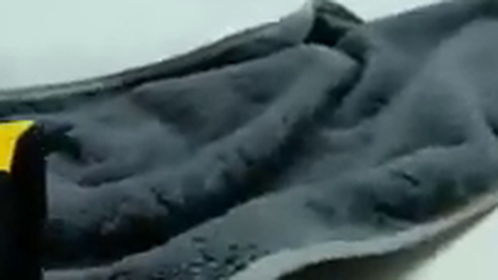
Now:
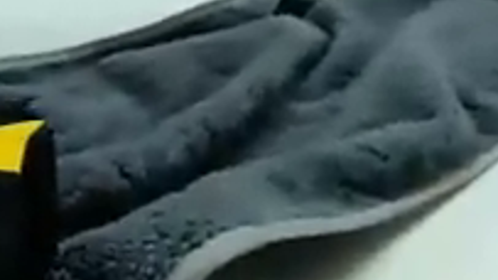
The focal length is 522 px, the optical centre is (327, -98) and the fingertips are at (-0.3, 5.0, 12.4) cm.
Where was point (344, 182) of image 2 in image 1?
[379, 208]
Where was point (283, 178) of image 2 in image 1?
[321, 204]
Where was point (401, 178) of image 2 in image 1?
[432, 202]
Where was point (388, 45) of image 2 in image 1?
[419, 73]
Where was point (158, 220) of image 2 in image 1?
[202, 245]
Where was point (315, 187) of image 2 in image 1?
[351, 213]
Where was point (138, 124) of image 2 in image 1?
[176, 151]
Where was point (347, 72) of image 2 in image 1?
[378, 99]
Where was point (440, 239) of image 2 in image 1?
[467, 262]
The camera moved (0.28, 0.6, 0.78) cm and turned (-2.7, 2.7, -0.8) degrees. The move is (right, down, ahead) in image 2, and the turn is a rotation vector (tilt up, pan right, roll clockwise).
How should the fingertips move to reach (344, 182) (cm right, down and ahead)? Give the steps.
Match in image 1: (379, 208)
Lens distortion: too large to triangulate
Depth by eye ≈ 18.9 cm
Right of the camera ≈ 0.7 cm
Down from the camera ≈ 11.3 cm
Offset = (right, down, depth) - fingertips = (0.7, 11.3, 18.9) - (-0.3, 5.0, 12.4) = (1.0, 6.3, 6.5) cm
If I closed now, would that point be between the fingertips? no
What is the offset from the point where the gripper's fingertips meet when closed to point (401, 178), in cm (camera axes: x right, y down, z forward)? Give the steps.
Match in image 1: (432, 202)
Lens distortion: too large to triangulate
Depth by eye ≈ 19.6 cm
Right of the camera ≈ 3.1 cm
Down from the camera ≈ 11.5 cm
Offset = (right, down, depth) - fingertips = (3.1, 11.5, 19.6) - (-0.3, 5.0, 12.4) = (3.4, 6.5, 7.2) cm
If I closed now, would that point be between the fingertips? no
